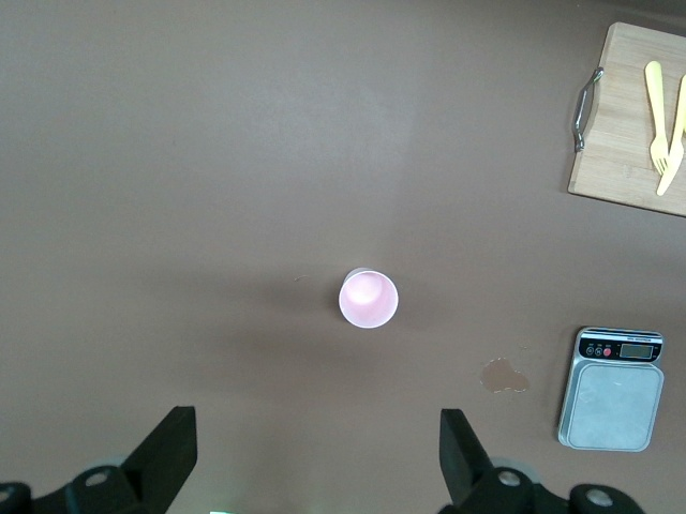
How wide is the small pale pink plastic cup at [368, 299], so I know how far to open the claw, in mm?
I'd say 83 millimeters.
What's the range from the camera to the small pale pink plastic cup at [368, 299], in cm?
That's 61.2 centimeters.
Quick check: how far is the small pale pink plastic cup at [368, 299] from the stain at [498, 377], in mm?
256 millimeters or so.
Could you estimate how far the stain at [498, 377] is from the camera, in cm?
The depth is 66.6 centimeters.
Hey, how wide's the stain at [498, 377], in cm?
4.8 centimeters
